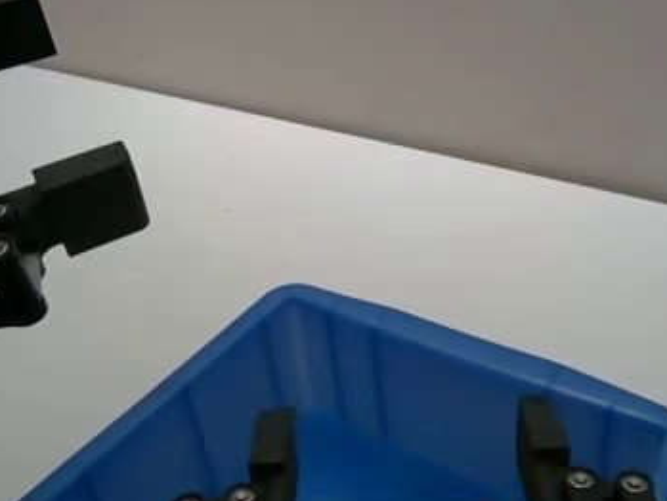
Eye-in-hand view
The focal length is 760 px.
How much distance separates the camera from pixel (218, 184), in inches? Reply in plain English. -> Pixel (218, 184) is at a depth of 22.3 inches.
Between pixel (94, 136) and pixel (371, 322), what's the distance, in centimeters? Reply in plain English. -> The distance from pixel (94, 136) to pixel (371, 322) is 42.7 centimeters.
